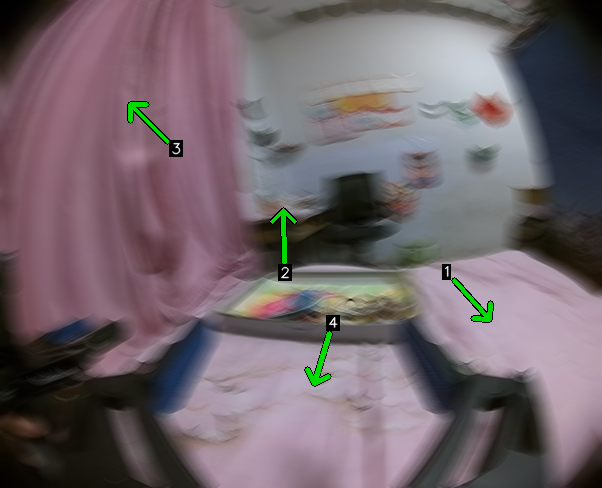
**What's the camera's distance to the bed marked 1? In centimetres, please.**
27.2 cm.

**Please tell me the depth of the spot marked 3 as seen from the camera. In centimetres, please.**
47.2 cm.

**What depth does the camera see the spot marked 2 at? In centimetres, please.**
182.1 cm.

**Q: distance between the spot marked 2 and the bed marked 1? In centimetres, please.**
167.8 cm.

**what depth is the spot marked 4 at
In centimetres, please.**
24.0 cm.

